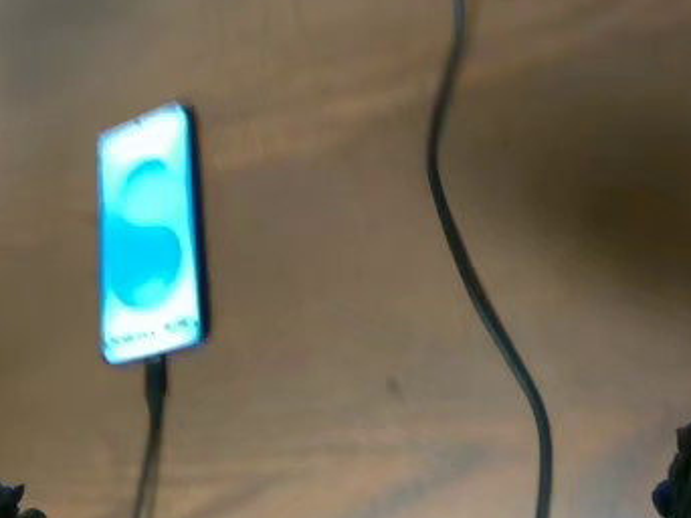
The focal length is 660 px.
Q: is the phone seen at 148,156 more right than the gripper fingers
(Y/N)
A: N
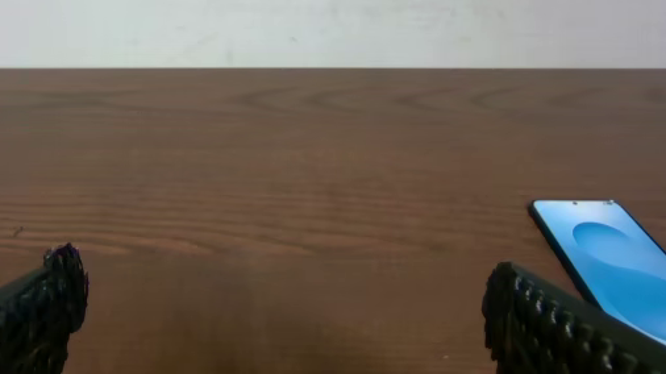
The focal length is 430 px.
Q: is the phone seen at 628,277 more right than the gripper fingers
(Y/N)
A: Y
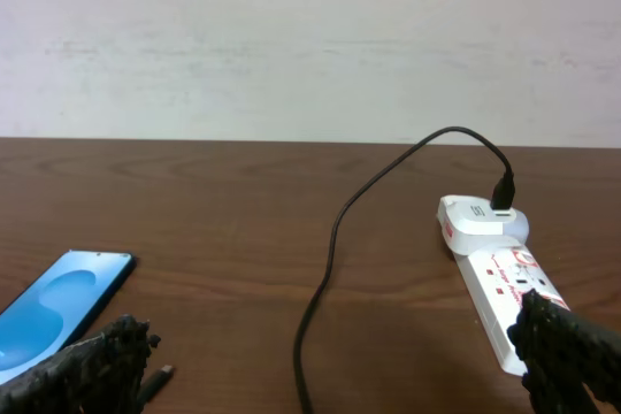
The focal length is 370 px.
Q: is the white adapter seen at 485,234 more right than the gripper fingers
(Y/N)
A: Y
